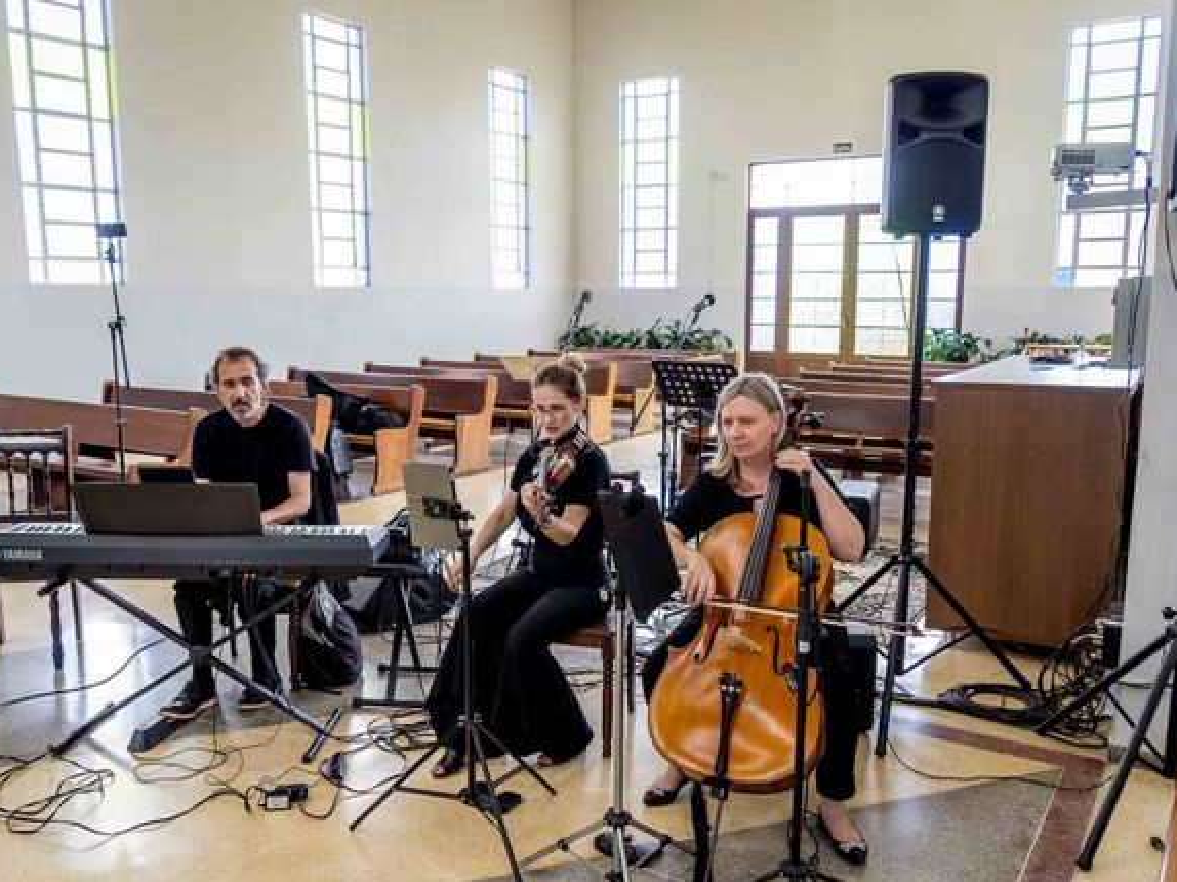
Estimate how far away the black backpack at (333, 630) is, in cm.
394.5
